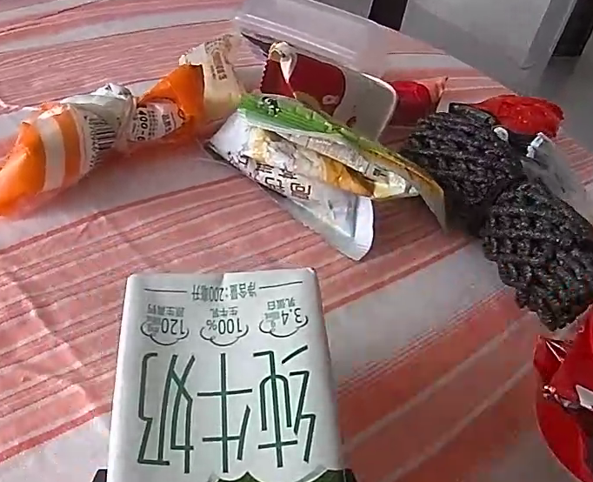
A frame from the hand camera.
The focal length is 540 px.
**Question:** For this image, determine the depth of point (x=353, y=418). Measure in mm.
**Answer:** 170 millimeters

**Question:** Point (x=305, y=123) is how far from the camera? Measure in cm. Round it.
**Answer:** 21 centimeters

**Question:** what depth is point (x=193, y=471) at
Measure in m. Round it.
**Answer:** 0.10 meters

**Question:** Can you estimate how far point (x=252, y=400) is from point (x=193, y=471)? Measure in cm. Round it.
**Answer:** 2 centimeters

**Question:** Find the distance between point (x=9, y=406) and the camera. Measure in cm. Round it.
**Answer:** 14 centimeters

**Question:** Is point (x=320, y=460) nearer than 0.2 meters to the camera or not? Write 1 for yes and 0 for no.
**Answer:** 1

